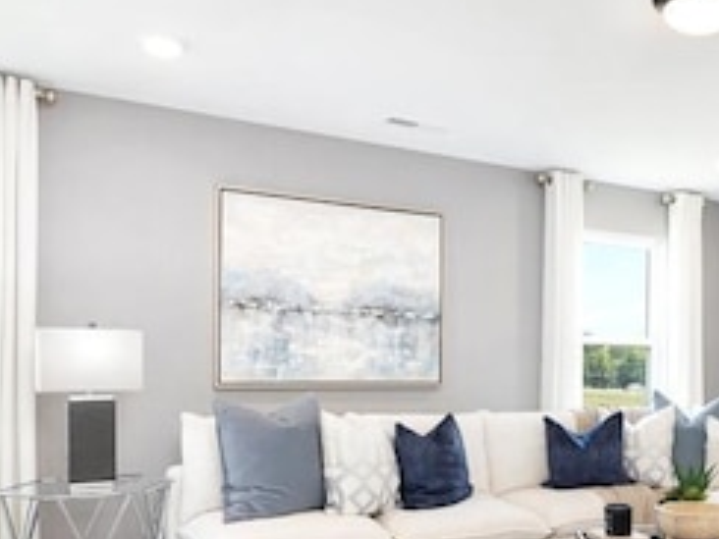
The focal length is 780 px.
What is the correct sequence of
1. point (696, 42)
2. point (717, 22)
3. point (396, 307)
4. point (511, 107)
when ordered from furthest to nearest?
point (396, 307) → point (511, 107) → point (696, 42) → point (717, 22)

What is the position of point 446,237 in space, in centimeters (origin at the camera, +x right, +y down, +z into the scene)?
(60, -19, 511)

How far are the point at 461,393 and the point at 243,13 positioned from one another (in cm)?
266

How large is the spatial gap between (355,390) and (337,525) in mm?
1391

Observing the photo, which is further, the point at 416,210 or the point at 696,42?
the point at 416,210

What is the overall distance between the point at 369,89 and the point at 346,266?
3.82 ft

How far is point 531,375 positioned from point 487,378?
338 millimetres

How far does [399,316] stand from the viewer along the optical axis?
4.92 m

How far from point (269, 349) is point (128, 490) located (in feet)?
4.08

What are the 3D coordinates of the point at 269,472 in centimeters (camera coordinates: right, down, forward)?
(-38, 95, 369)

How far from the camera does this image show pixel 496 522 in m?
3.65

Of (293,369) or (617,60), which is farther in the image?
(293,369)

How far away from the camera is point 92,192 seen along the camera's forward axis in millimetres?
4506

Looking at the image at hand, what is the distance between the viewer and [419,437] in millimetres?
3984

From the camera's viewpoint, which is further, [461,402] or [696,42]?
[461,402]

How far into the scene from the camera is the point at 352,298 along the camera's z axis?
15.9 feet

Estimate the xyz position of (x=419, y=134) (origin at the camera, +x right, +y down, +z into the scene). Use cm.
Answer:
(40, -77, 476)

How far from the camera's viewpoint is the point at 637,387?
5.61 m

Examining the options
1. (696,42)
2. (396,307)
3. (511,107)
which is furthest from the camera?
(396,307)

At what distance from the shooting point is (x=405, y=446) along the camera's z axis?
395 centimetres

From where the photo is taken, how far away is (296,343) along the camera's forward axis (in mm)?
4720

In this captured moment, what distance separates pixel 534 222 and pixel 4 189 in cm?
303

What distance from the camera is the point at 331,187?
16.1ft
